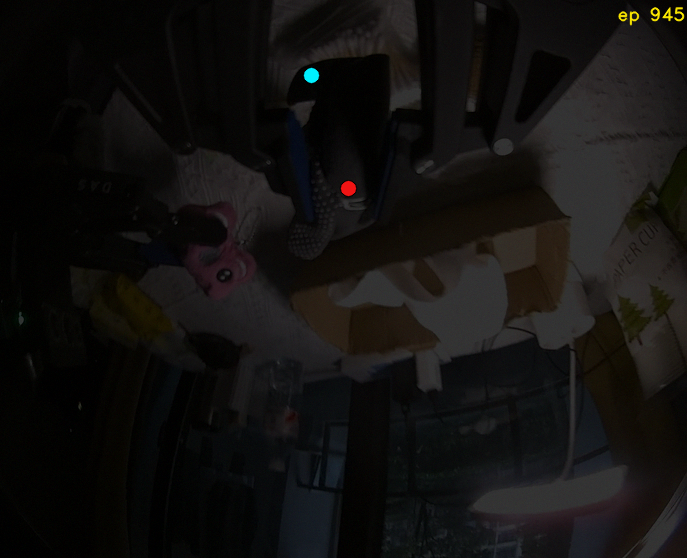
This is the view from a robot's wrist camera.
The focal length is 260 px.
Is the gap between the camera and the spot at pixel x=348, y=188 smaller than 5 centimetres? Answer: no
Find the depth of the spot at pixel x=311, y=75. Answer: 9.2 centimetres
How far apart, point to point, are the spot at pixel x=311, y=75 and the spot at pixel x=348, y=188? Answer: 5.9 centimetres
